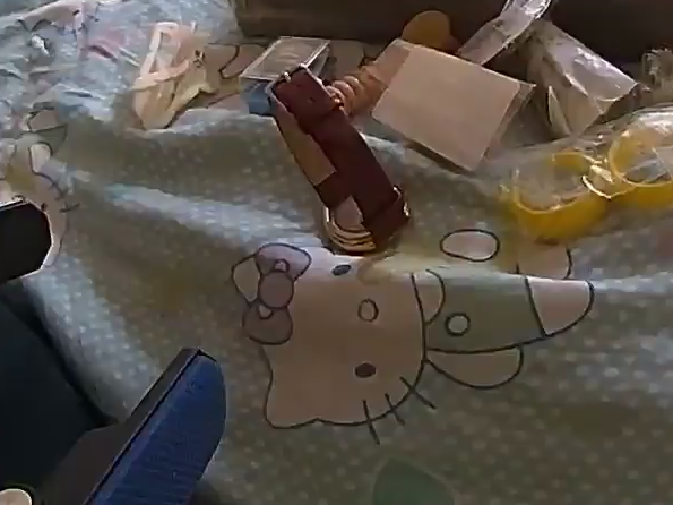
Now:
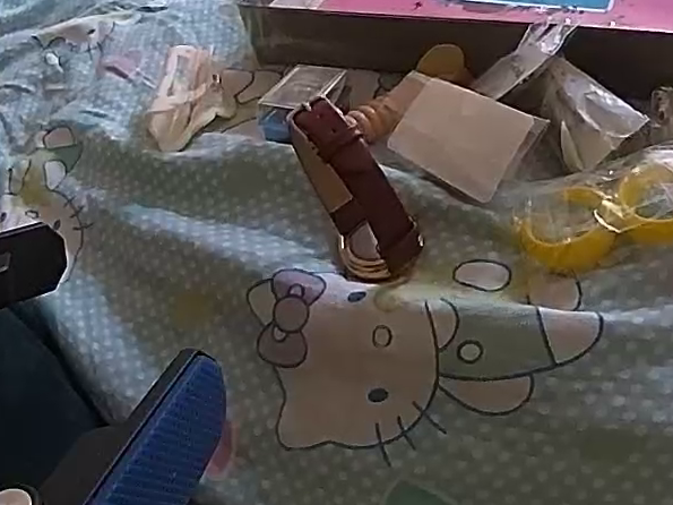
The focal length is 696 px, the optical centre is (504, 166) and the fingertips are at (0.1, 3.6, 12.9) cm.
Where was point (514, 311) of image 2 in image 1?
[502, 282]
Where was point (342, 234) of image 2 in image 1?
[327, 207]
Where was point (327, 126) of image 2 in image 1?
[305, 96]
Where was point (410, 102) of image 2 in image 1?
[394, 71]
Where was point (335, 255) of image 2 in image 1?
[320, 228]
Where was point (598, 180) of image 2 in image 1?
[587, 145]
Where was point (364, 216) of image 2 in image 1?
[348, 188]
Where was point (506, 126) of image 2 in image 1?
[492, 92]
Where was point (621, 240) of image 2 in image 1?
[612, 206]
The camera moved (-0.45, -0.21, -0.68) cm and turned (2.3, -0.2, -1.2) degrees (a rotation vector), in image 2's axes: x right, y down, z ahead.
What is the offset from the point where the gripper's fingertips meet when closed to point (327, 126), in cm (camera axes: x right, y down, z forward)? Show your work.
In image 1: (305, 96)
Lens distortion: too large to triangulate
Depth: about 23.9 cm
Right of the camera = (x - centre x) * depth / focal length = (327 - 504) * 23.9 / 696 = -6.1 cm
Down from the camera = (y - centre y) * depth / focal length = (126 - 166) * 23.9 / 696 = -1.4 cm
Offset = (right, down, depth) - fingertips = (-6.1, -1.4, 23.9) - (0.1, 3.6, 12.9) = (-6.2, -5.0, 11.0) cm
If I closed now, would that point be between the fingertips? no
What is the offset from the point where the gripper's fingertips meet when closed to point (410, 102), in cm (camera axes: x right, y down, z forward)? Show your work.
In image 1: (394, 71)
Lens distortion: too large to triangulate
Depth: about 32.1 cm
Right of the camera = (x - centre x) * depth / focal length = (410 - 504) * 32.1 / 696 = -4.3 cm
Down from the camera = (y - centre y) * depth / focal length = (102 - 166) * 32.1 / 696 = -3.0 cm
Offset = (right, down, depth) - fingertips = (-4.3, -3.0, 32.1) - (0.1, 3.6, 12.9) = (-4.4, -6.6, 19.2) cm
If I closed now, would that point be between the fingertips? no
